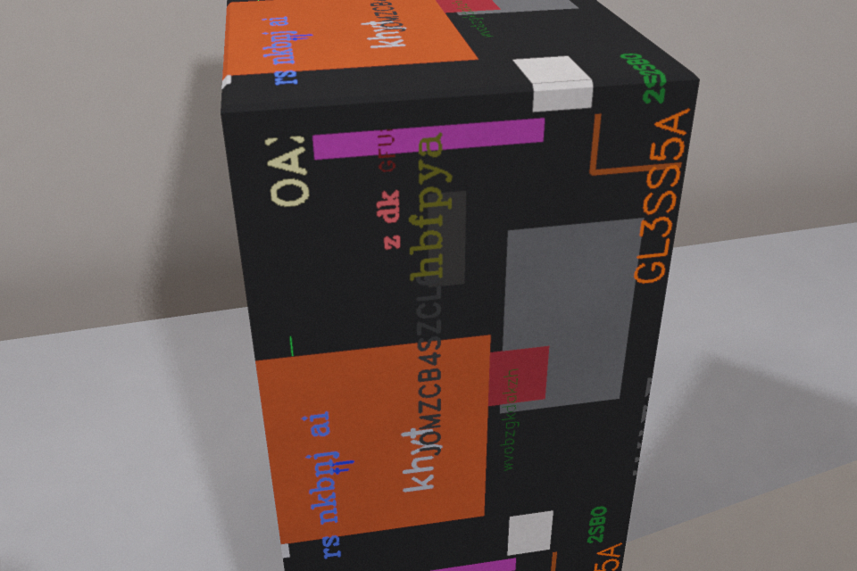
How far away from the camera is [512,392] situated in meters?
0.15

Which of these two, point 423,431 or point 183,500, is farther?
point 183,500

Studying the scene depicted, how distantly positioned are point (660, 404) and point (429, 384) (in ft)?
0.82

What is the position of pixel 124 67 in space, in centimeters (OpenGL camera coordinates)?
(-14.0, 10.0, -40.7)

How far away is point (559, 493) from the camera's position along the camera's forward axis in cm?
16.8

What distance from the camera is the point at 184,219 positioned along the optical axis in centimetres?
45.3

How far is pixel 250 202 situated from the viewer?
0.12m

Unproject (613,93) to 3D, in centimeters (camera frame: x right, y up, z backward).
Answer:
(2.6, 2.7, -12.6)

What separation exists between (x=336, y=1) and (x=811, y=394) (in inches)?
11.79

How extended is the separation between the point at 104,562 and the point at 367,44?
236 mm

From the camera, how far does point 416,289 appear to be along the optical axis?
0.14 metres

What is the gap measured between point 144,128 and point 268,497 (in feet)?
0.64

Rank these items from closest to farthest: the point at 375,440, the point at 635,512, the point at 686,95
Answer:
1. the point at 686,95
2. the point at 375,440
3. the point at 635,512

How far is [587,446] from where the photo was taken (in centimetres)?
16.2

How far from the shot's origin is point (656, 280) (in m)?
0.14

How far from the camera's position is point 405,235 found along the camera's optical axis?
13.2 centimetres

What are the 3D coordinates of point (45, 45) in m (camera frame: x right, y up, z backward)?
(-0.171, 0.107, -0.393)

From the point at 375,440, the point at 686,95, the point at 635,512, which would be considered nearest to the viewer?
the point at 686,95

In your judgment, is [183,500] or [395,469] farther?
[183,500]

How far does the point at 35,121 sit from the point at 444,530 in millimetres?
328

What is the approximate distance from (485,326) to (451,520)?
0.04 meters

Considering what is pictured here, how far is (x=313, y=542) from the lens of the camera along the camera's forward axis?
163 mm

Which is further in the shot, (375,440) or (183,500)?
(183,500)
